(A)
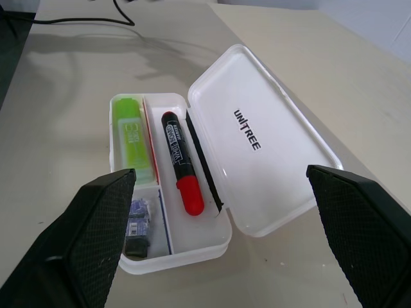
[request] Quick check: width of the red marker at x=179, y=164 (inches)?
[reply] 0.6
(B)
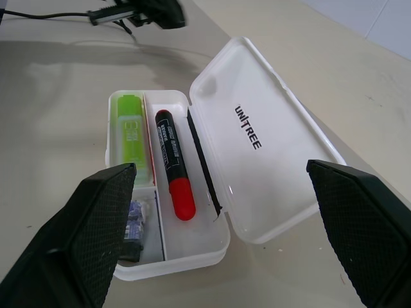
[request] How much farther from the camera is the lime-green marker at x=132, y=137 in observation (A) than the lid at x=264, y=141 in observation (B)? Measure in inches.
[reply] 2.1
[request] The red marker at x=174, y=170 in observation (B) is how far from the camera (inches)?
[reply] 8.9
